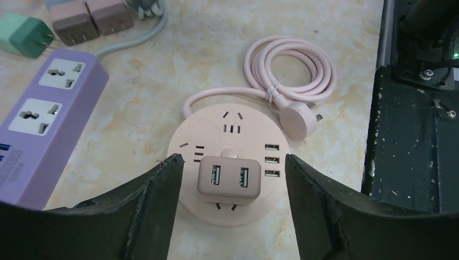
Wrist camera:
> As seen from the camera, a string stretched from the plug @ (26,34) to the gripper would run in which direction, left or right?
right
> If you nudge a selection box from the plug to the socket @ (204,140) on this image using arrow keys, do you press right or left?
right
> A scan reads the image's pixels row by row starting from the top. Which does it reach first, the socket or the plug?
the plug
> Turn the image a quarter turn anticlockwise: which of the socket or the plug is then nearer the left-hand edge?
the plug
